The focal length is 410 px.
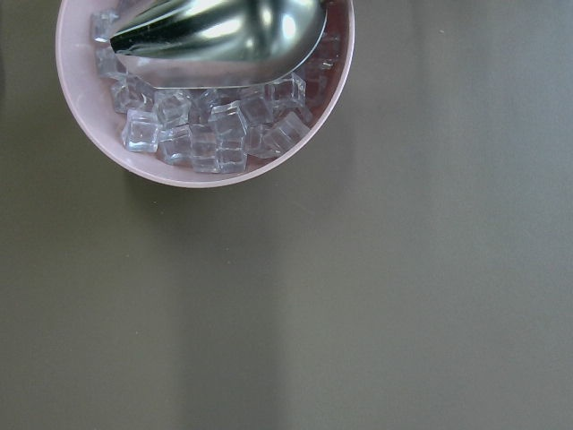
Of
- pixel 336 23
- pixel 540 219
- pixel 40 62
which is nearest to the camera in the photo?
pixel 336 23

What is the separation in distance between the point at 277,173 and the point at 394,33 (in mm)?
157

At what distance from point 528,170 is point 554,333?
0.444ft

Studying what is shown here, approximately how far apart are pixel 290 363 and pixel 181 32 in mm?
271

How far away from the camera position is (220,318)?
1.187 ft

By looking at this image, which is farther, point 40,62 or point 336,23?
point 40,62

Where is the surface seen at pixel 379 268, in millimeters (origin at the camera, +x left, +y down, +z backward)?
(-78, 46, -351)

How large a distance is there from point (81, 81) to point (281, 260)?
206 millimetres

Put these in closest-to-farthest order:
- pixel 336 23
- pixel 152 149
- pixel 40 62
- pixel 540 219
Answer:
pixel 336 23
pixel 152 149
pixel 540 219
pixel 40 62

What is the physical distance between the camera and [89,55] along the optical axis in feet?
0.992

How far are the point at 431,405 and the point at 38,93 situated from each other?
44.4 cm

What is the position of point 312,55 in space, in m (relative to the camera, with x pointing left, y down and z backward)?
(-0.018, -0.115, -0.301)

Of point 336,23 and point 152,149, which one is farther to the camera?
point 152,149

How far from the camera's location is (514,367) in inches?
13.36

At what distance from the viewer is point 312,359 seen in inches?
13.94

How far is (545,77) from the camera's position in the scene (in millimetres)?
344

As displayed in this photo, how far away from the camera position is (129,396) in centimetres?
36.7

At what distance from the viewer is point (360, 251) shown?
0.353 meters

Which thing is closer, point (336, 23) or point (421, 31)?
point (336, 23)

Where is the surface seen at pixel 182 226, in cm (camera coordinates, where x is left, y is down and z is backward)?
(9.3, 1.1, -36.7)

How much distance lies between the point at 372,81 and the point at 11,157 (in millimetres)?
336

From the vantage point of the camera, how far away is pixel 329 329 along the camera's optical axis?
1.159 ft

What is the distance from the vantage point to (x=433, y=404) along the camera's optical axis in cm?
34.4
